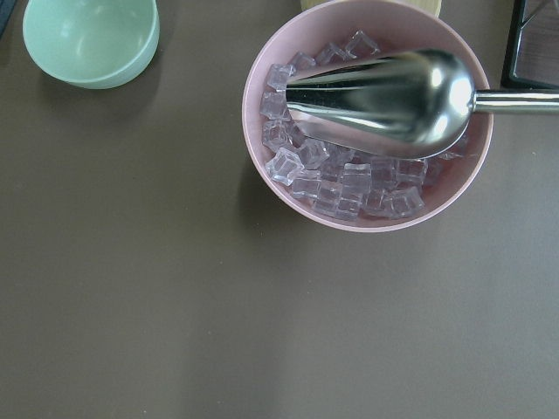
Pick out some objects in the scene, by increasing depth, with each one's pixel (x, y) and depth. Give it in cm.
1. metal scoop: [418, 103], 31.0 cm
2. clear ice cube: [404, 202], 33.9 cm
3. clear ice cube: [374, 203], 35.2 cm
4. clear ice cube: [286, 165], 35.4 cm
5. clear ice cube: [278, 75], 35.6 cm
6. clear ice cube: [348, 207], 35.8 cm
7. clear ice cube: [411, 172], 35.8 cm
8. clear ice cube: [273, 104], 36.0 cm
9. pink bowl: [396, 26], 36.1 cm
10. clear ice cube: [383, 168], 36.1 cm
11. clear ice cube: [355, 178], 36.1 cm
12. clear ice cube: [329, 194], 36.2 cm
13. clear ice cube: [313, 153], 36.2 cm
14. clear ice cube: [307, 183], 36.3 cm
15. clear ice cube: [276, 135], 36.5 cm
16. clear ice cube: [301, 61], 36.9 cm
17. clear ice cube: [360, 45], 37.7 cm
18. clear ice cube: [332, 52], 37.9 cm
19. light green bowl: [87, 44], 44.6 cm

